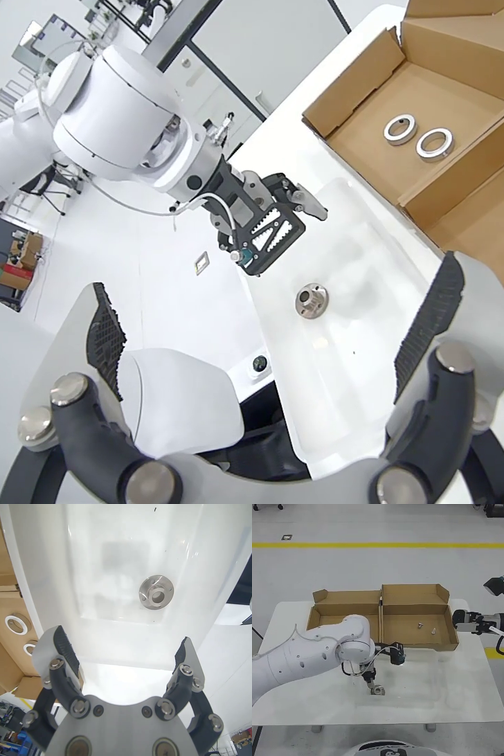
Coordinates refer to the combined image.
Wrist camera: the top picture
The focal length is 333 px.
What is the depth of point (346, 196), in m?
0.556
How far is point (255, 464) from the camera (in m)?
0.527
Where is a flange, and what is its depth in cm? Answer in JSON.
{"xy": [311, 299], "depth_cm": 49.7}
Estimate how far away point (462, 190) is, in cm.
40.6
